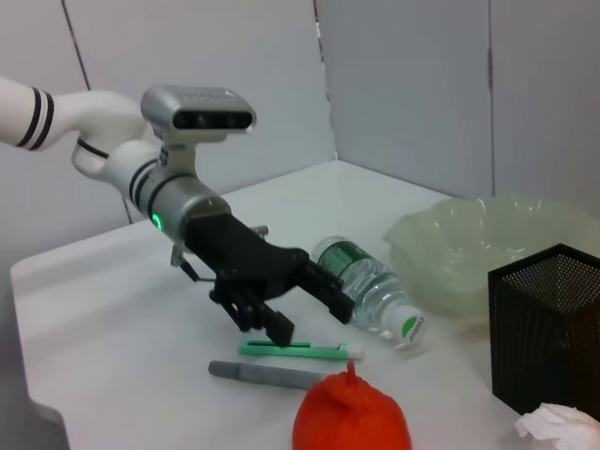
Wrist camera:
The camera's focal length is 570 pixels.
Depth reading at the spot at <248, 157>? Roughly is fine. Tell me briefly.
Maybe 41 in.
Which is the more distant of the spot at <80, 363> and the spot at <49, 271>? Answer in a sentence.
The farther one is the spot at <49, 271>.
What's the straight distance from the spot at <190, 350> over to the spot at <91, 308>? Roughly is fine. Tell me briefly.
Estimated: 8 in.
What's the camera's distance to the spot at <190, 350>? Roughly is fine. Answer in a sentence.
The spot at <190, 350> sits about 23 in away.
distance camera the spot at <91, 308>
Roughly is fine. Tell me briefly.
Estimated at 28 in.
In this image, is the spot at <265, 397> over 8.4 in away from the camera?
Yes
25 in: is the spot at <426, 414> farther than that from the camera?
No
